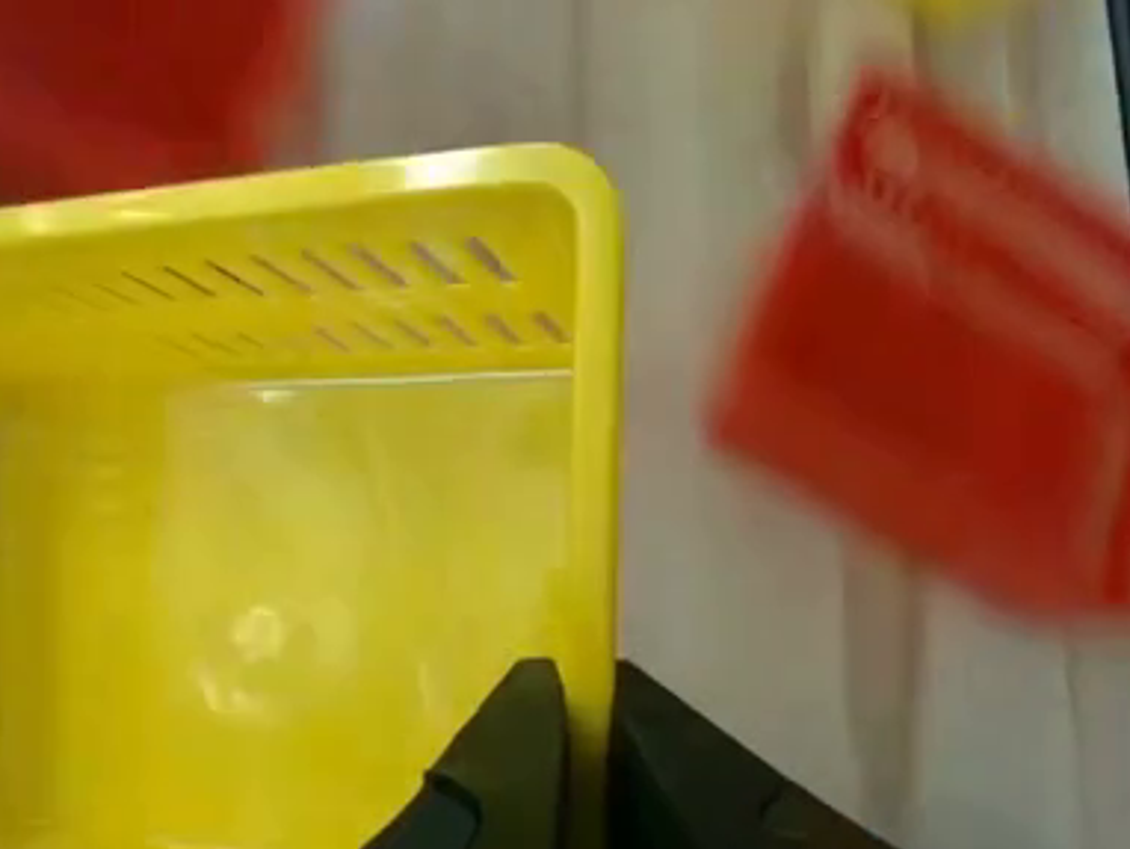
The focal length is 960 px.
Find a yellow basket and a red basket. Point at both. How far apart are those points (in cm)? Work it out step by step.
Yellow basket: pixel (122, 498), depth: about 17.7 cm
Red basket: pixel (1004, 383), depth: about 32.9 cm
Difference in the image plane: about 24.7 cm
Depth difference = 32.9 - 17.7 = 15.2 cm
Distance = sqrt(difference in the image plane^2 + depth difference^2) = sqrt(24.7^2 + 15.2^2) = 29.0 cm
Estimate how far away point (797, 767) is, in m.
0.28
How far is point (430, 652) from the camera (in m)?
0.16
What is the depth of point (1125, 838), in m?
0.30
